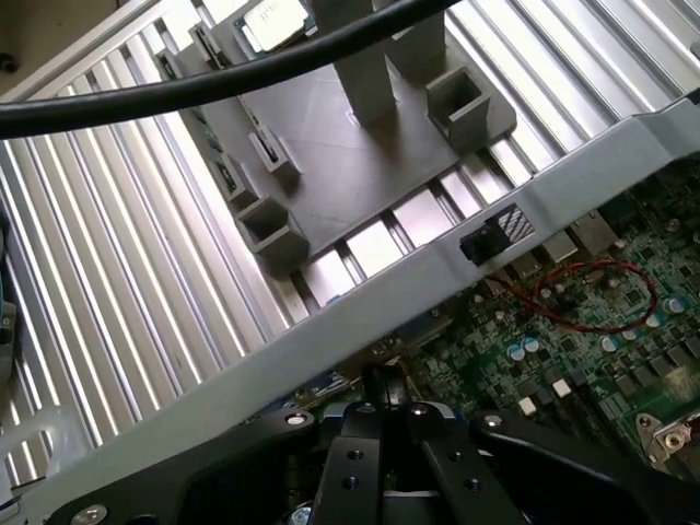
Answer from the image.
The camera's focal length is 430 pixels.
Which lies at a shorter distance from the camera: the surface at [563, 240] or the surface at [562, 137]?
The surface at [563, 240]
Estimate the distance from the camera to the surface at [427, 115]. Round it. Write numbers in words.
Twelve inches
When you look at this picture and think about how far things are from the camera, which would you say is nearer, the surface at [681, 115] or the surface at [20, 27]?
The surface at [681, 115]
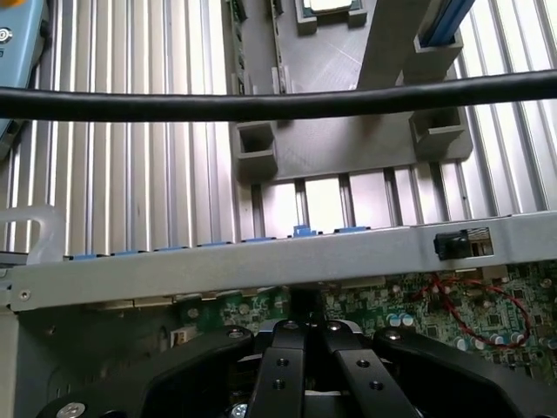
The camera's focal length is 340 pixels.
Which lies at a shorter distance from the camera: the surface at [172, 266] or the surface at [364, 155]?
The surface at [172, 266]
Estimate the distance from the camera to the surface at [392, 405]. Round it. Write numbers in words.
Three inches
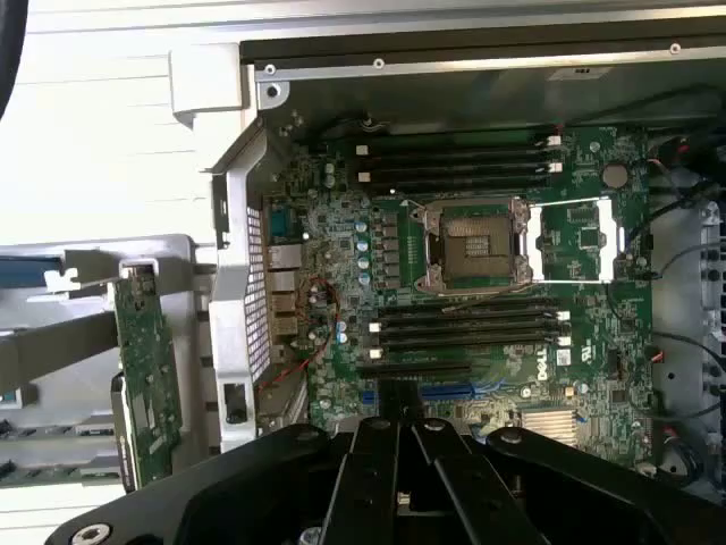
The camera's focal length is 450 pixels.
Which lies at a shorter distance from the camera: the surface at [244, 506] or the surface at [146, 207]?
The surface at [244, 506]
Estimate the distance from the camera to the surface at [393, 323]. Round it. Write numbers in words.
Fourteen inches
